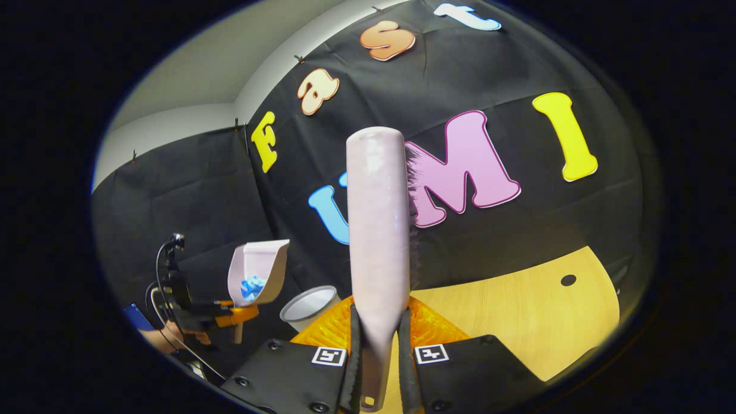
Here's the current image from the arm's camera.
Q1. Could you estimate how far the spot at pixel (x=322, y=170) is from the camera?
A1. approx. 81.5 cm

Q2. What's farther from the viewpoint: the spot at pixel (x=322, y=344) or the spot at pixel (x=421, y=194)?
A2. the spot at pixel (x=421, y=194)

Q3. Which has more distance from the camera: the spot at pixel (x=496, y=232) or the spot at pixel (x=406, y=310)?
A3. the spot at pixel (x=496, y=232)

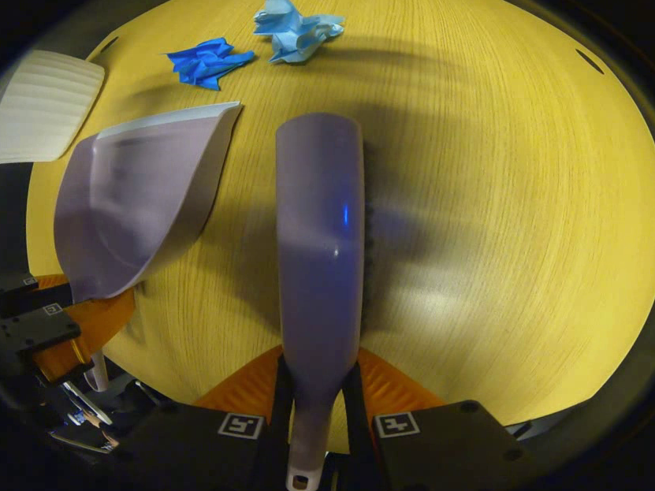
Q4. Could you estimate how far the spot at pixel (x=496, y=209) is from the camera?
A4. approx. 11.9 cm

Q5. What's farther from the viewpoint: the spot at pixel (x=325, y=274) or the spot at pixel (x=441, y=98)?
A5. the spot at pixel (x=441, y=98)

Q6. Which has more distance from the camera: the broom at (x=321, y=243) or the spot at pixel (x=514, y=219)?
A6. the spot at pixel (x=514, y=219)

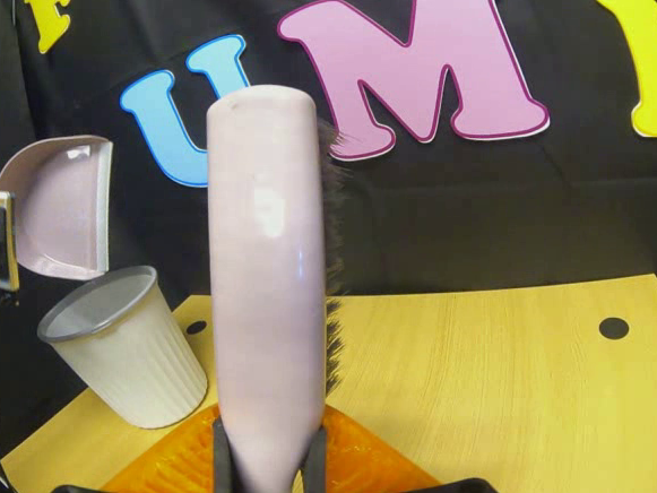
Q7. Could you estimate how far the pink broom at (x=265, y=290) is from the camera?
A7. approx. 10.0 cm

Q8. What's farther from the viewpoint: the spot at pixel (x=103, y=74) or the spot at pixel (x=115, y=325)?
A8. the spot at pixel (x=103, y=74)

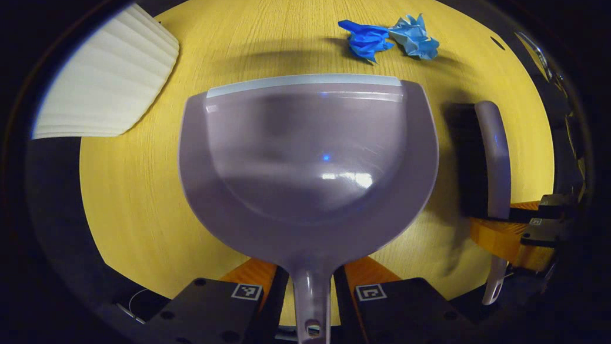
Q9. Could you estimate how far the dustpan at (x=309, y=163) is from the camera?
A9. approx. 15.5 cm

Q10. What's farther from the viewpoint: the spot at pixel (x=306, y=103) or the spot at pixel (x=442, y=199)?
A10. the spot at pixel (x=442, y=199)

